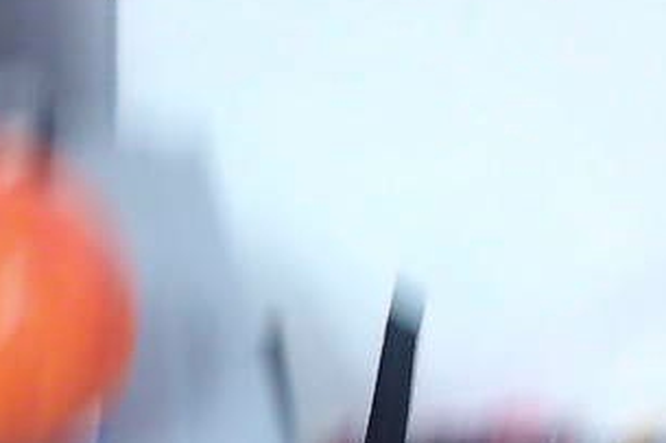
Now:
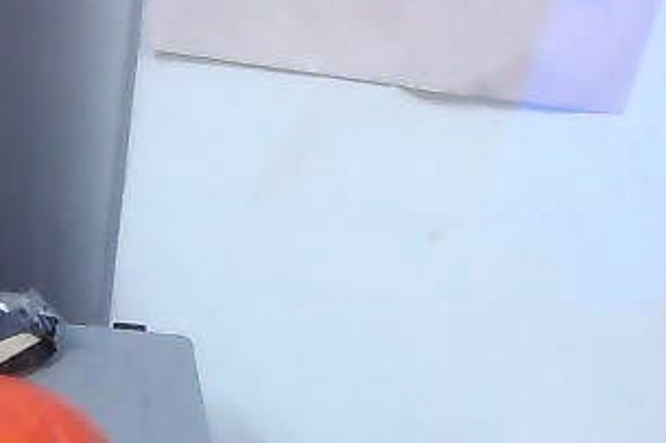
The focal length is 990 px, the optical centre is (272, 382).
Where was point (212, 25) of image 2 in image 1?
out of view
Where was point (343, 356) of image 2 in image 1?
[376, 164]
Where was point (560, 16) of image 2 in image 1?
out of view
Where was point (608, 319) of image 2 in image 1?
[665, 101]
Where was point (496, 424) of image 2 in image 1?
[544, 228]
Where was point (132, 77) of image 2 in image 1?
out of view
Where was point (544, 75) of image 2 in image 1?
out of view
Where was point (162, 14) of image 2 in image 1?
out of view
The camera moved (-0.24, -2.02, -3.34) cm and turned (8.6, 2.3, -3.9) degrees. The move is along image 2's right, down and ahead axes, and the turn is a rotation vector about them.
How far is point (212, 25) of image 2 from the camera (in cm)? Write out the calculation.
In image 1: out of view, so can't triangulate
Depth: about 54.8 cm
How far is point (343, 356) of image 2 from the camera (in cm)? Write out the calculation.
In image 1: (376, 164)
Lens distortion: small
With the camera's turn undone = (376, 164) rotated by (-8.6, -2.3, 3.9) degrees = (343, 322)
Disparity in y = 322 - 356 = -34 px
Pixels from centre = 322 - 382 = -60 px
Depth = (focal length * move down - pixels from centre * move ahead) / disparity = (990 * (-2.02) - (-60) * (-3.34)) / (-34) = (-1999.8 - 200.4) / (-34) = -2200.2 / (-34) = 64.7 cm
